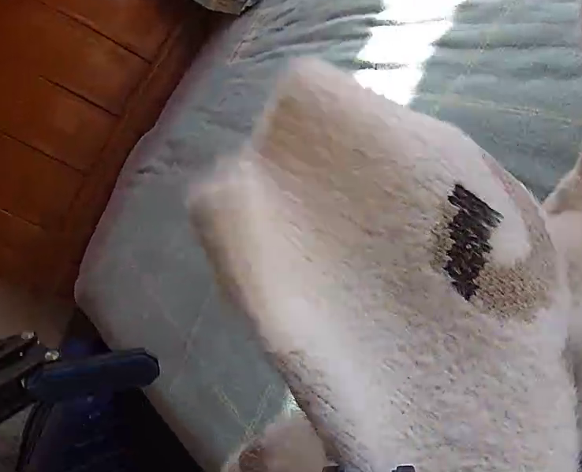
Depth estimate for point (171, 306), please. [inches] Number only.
24.7
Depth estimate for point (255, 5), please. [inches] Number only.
38.5
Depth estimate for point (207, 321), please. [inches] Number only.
21.4
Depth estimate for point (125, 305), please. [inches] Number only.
29.4
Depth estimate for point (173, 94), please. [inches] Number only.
42.6
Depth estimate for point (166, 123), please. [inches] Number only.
39.4
